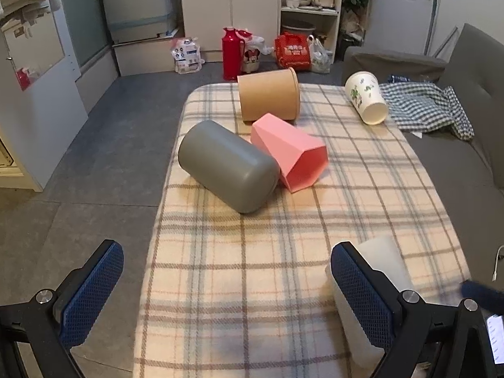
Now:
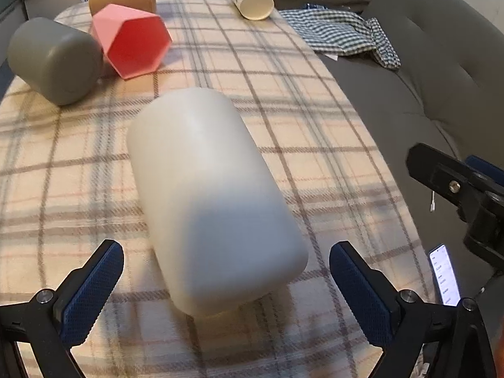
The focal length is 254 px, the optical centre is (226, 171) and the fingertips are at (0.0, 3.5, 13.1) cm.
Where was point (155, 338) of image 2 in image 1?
out of view
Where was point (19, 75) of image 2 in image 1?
[190, 173]
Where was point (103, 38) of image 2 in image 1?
[277, 156]
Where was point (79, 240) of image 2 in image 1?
[278, 325]
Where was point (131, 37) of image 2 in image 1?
[305, 163]
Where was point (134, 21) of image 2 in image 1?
[309, 151]
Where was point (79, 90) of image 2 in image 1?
[261, 203]
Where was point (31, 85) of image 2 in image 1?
[205, 186]
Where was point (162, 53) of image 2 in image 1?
[320, 171]
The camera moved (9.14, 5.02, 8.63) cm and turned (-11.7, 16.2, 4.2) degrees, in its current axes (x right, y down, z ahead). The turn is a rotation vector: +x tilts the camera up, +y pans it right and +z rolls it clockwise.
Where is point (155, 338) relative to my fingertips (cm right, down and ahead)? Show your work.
Match in image 1: out of view, so can't triangulate
Estimated depth ≈ 11.7 cm
Right of the camera ≈ -4.0 cm
Down from the camera ≈ 9.5 cm
From the fingertips = (right, down, depth) - fingertips = (-4.0, 9.5, 11.7) - (0.0, 3.5, 13.1) = (-4.0, 6.0, -1.4) cm
Between the fingers? no
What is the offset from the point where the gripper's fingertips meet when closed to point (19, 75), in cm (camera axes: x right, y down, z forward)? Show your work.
Match in image 1: (190, 173)
Lens distortion: too large to triangulate
Estimated depth ≈ 17.6 cm
Right of the camera ≈ -20.7 cm
Down from the camera ≈ -9.6 cm
From the fingertips = (right, down, depth) - fingertips = (-20.7, -9.6, 17.6) - (0.0, 3.5, 13.1) = (-20.7, -13.1, 4.5) cm
Between the fingers? no
